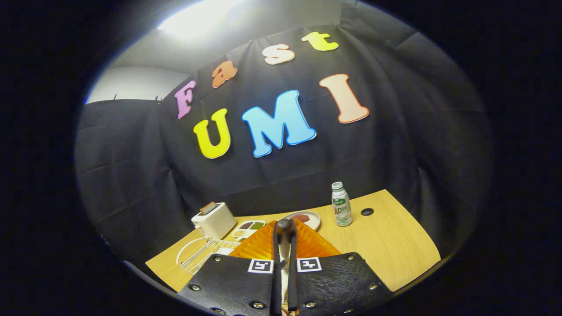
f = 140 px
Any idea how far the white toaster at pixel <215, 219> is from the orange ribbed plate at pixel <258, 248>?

650 mm

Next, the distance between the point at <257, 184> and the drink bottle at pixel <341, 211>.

500 mm

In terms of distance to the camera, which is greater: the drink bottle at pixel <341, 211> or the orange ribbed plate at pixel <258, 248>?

The drink bottle

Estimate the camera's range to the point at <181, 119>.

864 mm

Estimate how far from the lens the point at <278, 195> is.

764 mm

